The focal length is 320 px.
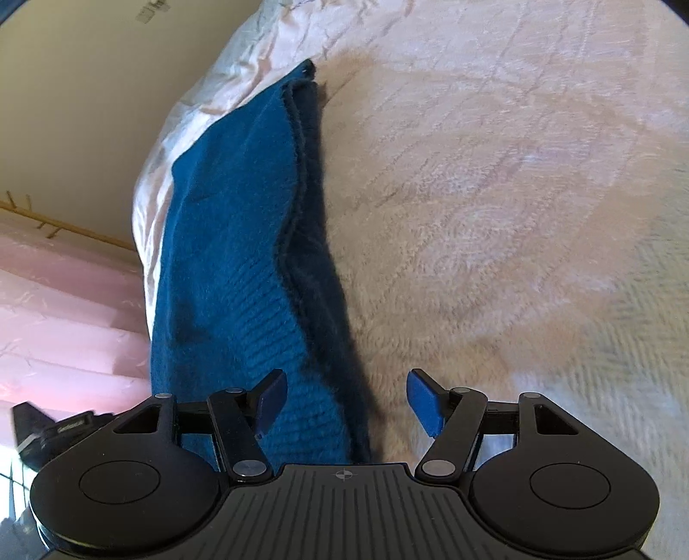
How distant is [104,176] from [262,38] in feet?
3.780

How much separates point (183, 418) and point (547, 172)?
216 mm

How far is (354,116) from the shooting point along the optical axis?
0.898 feet

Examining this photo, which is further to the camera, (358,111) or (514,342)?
(358,111)

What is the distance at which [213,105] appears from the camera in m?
0.545

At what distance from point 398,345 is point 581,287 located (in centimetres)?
11.0

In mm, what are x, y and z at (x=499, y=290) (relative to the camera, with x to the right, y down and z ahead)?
(82, -5, 159)

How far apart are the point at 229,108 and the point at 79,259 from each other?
1.117 meters

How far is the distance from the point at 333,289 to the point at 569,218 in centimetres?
15.8

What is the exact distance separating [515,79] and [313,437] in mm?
290

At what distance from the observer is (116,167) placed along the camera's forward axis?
116.0 cm

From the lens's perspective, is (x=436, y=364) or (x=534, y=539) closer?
(x=534, y=539)

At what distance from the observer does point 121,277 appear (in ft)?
3.810

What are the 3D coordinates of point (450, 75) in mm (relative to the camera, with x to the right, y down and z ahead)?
(90, -194, 218)

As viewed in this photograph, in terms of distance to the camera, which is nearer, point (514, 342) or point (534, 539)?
point (534, 539)

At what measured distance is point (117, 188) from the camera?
3.985ft

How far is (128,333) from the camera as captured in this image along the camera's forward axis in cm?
101.4

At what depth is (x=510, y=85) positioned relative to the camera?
181 mm

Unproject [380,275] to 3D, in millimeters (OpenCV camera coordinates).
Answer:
(22, -15, 208)

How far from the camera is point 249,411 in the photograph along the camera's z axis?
0.090 metres

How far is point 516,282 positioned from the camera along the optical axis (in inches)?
6.10

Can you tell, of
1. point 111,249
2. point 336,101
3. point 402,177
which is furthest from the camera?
point 111,249

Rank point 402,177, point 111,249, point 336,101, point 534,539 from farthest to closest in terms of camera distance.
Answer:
1. point 111,249
2. point 336,101
3. point 402,177
4. point 534,539
